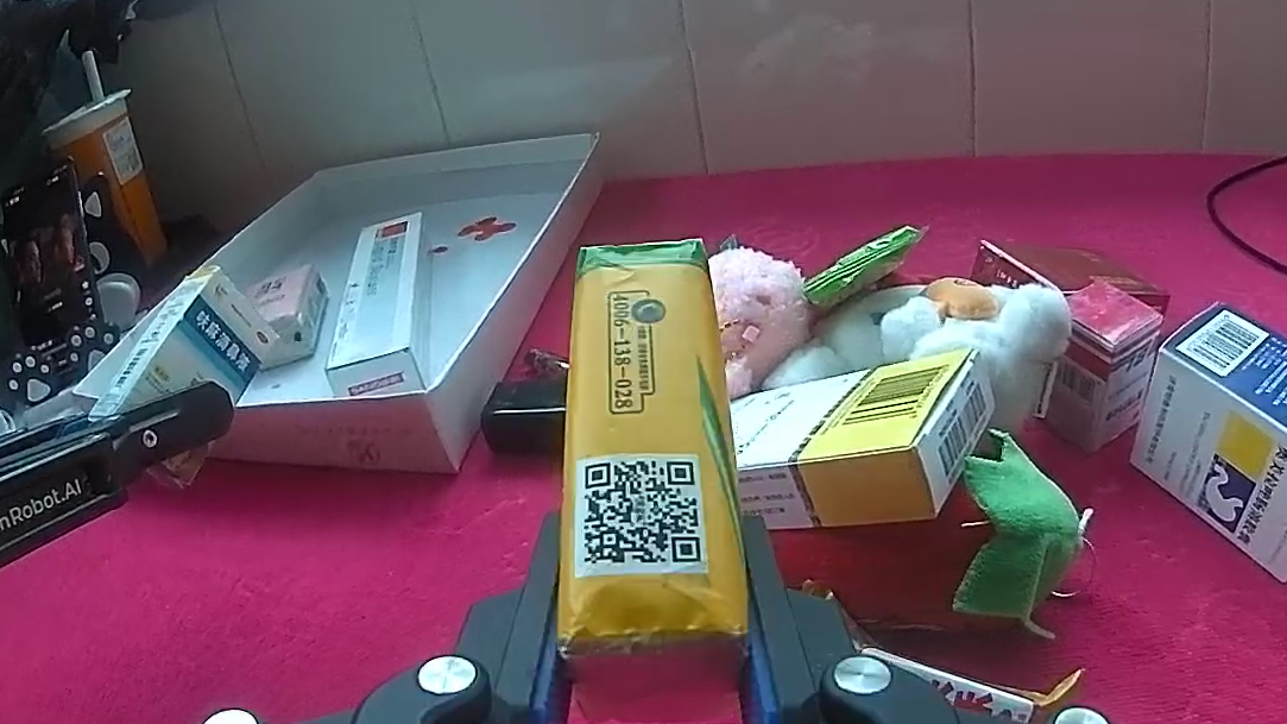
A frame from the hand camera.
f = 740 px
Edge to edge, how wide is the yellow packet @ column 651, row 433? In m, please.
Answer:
Roughly 0.024 m
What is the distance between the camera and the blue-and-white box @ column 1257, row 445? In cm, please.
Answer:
Roughly 16.5 cm
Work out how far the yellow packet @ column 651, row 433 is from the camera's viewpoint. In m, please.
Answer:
Roughly 0.104 m
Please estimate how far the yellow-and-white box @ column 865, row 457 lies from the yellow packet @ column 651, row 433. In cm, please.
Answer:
Roughly 8.1 cm
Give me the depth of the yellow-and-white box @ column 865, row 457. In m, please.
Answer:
Roughly 0.166 m
